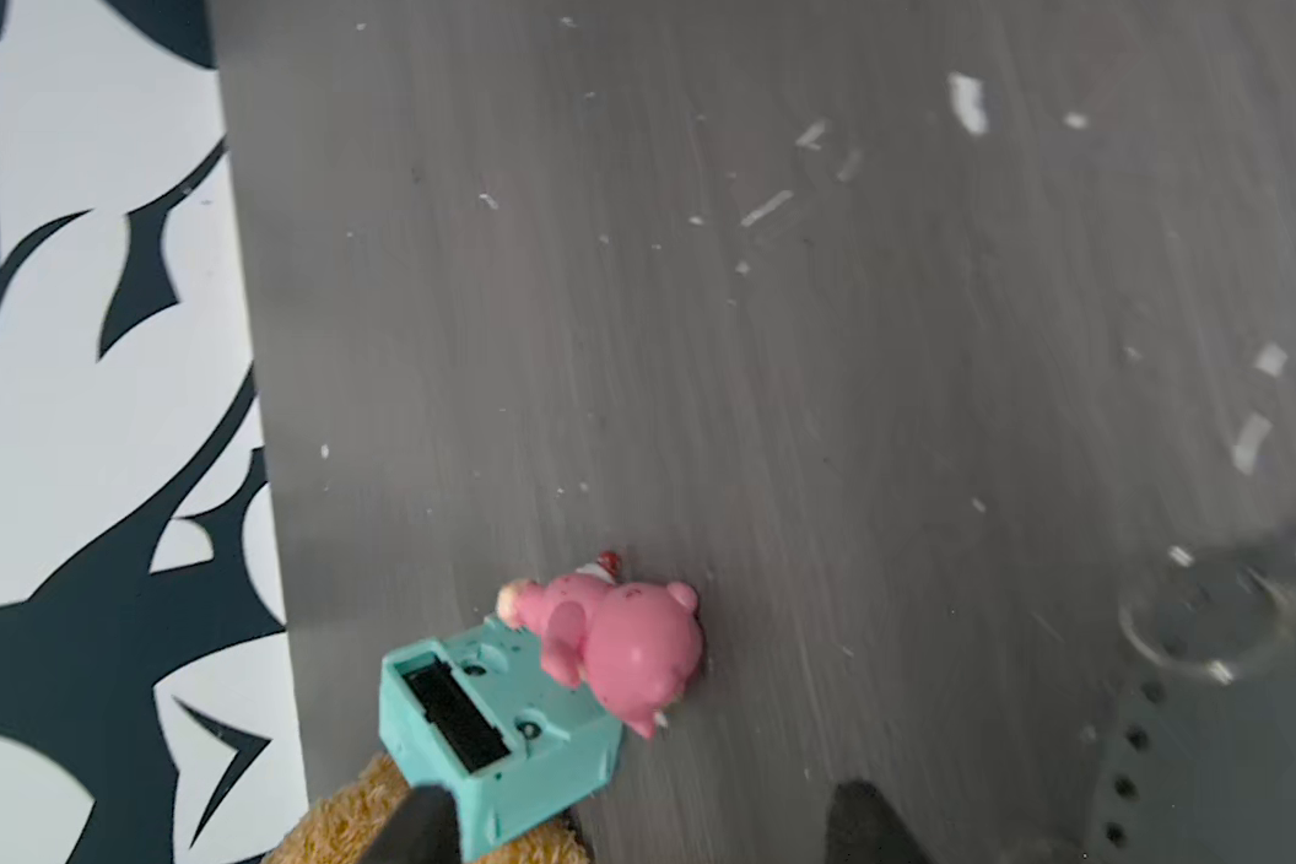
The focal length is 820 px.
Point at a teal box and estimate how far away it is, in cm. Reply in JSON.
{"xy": [497, 736], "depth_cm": 24.9}
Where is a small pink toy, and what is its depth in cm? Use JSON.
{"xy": [620, 633], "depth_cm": 22.6}
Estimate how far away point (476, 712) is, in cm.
25.7
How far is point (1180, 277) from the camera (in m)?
0.146
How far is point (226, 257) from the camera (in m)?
0.591
